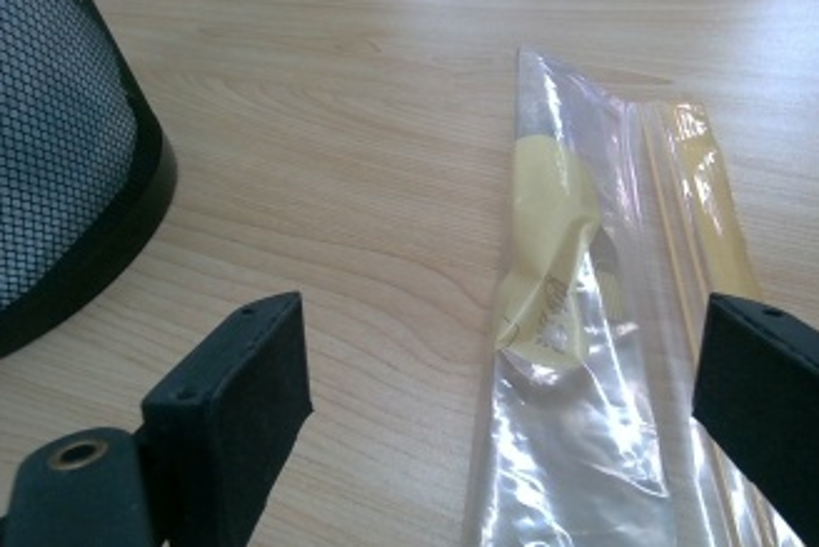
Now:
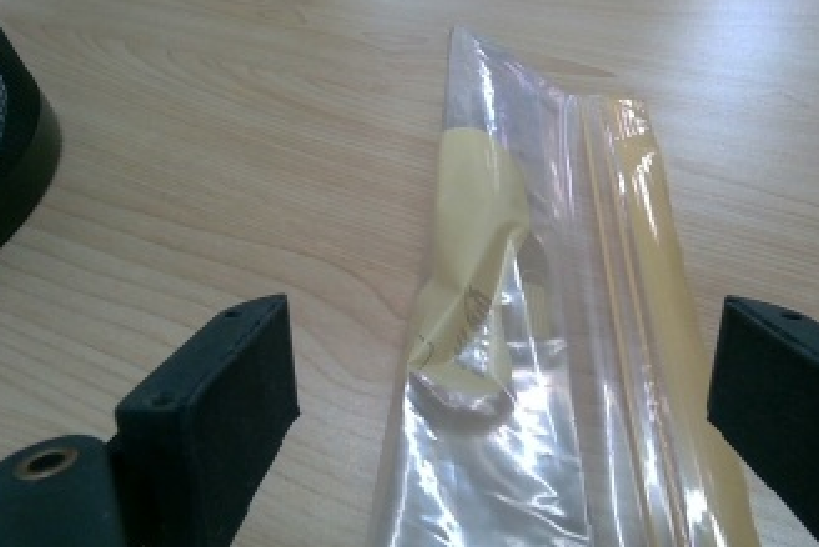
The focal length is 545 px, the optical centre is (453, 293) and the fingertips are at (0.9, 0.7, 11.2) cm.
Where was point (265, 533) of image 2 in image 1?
[374, 492]
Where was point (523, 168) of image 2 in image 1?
[590, 170]
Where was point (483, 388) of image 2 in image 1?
[564, 365]
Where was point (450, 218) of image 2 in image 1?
[526, 216]
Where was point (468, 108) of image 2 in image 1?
[536, 119]
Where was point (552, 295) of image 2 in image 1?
[623, 283]
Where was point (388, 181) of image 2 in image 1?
[464, 188]
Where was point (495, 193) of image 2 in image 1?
[566, 193]
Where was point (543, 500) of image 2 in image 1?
[623, 463]
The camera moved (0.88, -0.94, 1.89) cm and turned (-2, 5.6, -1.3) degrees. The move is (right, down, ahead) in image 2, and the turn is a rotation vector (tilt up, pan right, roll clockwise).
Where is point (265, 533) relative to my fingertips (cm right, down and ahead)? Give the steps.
Same point in image 1: (374, 492)
Lens distortion: small
With the camera's turn undone = (374, 492) rotated by (2, -5.6, 1.3) degrees = (316, 472)
Disparity in y = 472 − 533 = -61 px
Pixels from centre = 472 − 293 = 179 px
Depth = (focal length × move down − pixels from centre × move ahead) / disparity = (545 × (-0.94) − 179 × 1.89) / (-61) = (-512.3 − 338.31) / (-61) = -850.61 / (-61) = 13.9 cm
Right of the camera = (x − centre x) × depth / focal length = (265 − 453) × 13.9 / 545 = -4.8 cm
Down from the camera = (y − centre y) × depth / focal length = (533 − 293) × 13.9 / 545 = 6.1 cm
From the fingertips = (right, down, depth) − fingertips = (-4.8, 6.1, 13.9) − (0.9, 0.7, 11.2) = (-5.7, 5.4, 2.7) cm
Would the fingertips close on that exact spot? no
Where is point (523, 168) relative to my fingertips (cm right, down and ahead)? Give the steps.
Same point in image 1: (590, 170)
Lens distortion: small, but the point shifts too little to triangulate reliably
Depth by eye ≈ 20.2 cm
Right of the camera = (x − centre x) × depth / focal length = (523 − 453) × 20.2 / 545 = 2.6 cm
Down from the camera = (y − centre y) × depth / focal length = (168 − 293) × 20.2 / 545 = -4.6 cm
From the fingertips = (right, down, depth) − fingertips = (2.6, -4.6, 20.2) − (0.9, 0.7, 11.2) = (1.7, -5.3, 9.0) cm
Would the fingertips close on that exact spot? no
